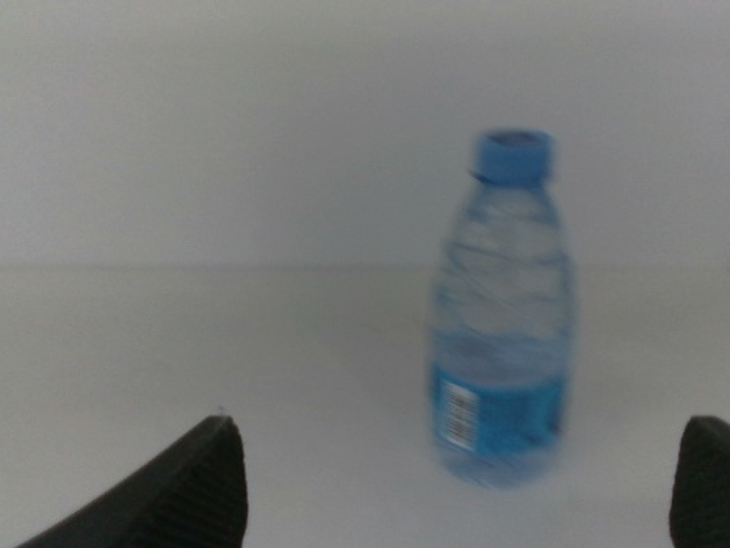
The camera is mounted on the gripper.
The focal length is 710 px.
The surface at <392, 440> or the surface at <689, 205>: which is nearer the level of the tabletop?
The surface at <392, 440>.
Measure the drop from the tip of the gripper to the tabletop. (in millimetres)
152 millimetres.
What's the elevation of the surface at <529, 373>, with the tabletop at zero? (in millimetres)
65 millimetres.
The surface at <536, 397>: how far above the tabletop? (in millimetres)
52 millimetres.
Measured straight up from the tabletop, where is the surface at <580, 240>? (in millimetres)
27 millimetres.
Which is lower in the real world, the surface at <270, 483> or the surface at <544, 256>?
The surface at <270, 483>.
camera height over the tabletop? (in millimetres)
233 millimetres.
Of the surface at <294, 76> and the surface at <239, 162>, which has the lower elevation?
The surface at <239, 162>.
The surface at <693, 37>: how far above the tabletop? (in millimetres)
171 millimetres.
